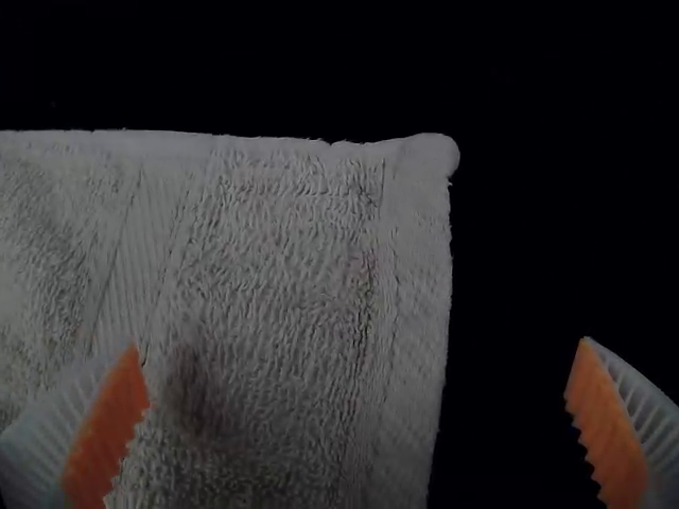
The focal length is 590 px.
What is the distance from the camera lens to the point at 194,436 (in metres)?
0.12

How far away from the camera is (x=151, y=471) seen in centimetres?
11.7

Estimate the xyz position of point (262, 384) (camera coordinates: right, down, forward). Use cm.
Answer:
(-1.8, 2.5, 12.0)

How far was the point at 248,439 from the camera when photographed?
0.12 metres

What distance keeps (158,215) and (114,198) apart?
16 mm

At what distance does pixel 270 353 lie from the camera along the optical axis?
0.12m

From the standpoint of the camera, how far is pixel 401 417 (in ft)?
0.37

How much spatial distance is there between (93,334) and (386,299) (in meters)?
0.07

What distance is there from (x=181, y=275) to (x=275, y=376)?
33 mm

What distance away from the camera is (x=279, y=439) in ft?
0.38

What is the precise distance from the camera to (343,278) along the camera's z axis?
125mm

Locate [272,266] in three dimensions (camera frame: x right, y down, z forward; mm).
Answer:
(-16, 0, 128)

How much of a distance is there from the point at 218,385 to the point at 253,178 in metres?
0.05

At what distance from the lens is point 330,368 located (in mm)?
119

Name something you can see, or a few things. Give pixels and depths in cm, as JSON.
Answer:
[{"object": "towel", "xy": [288, 264], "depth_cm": 12.7}]
